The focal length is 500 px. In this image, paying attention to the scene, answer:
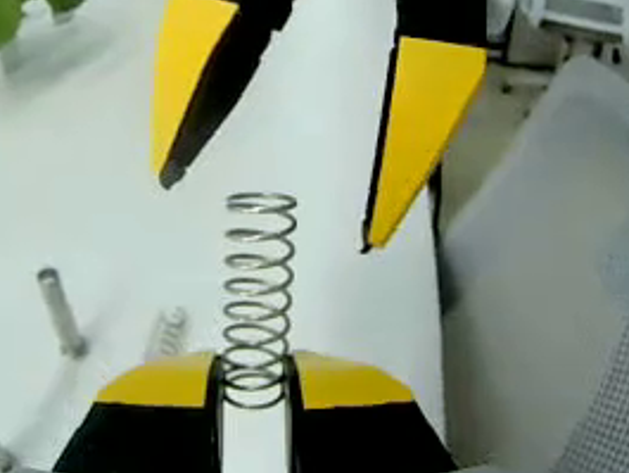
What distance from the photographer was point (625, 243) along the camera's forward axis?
0.713 ft

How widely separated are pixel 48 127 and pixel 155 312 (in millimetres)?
292

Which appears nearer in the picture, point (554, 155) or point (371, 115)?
point (554, 155)

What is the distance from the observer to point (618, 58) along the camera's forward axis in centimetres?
211.2

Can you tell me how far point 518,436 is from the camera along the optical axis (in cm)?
23.1

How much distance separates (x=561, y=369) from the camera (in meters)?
0.230

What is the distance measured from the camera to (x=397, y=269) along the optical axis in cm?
32.5

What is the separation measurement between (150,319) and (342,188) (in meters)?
0.186

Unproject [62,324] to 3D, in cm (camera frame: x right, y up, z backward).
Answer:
(-12.7, -5.0, -23.6)

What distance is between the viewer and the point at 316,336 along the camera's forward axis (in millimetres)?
280

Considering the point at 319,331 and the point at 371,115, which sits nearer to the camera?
the point at 319,331

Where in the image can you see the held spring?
[262, 291]

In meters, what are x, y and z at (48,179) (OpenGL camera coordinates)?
(-0.223, 0.042, -0.381)

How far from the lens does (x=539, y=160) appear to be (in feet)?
0.910

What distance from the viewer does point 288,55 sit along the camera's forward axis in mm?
640

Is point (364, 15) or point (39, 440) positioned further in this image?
point (364, 15)

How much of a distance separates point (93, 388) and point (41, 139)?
0.305 m

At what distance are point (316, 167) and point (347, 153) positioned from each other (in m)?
0.037
